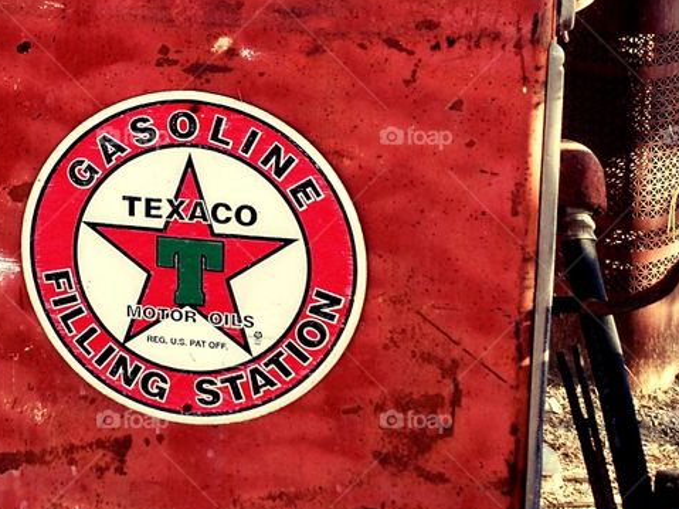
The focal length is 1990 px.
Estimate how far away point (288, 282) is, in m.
1.606
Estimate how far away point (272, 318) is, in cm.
161.2
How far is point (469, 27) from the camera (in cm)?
155.2
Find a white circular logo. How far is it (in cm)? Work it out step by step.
Position in the image: (194, 255)
Opposite edges: (43, 169), (343, 346)
Size in pixels = √((343 - 43)² + (346 - 169)²) = 348 px
Real size ≈ 28.3 cm
Depth = focal length × real size / size in pixels = 1990 × 28.3 / 348 = 161.8 cm
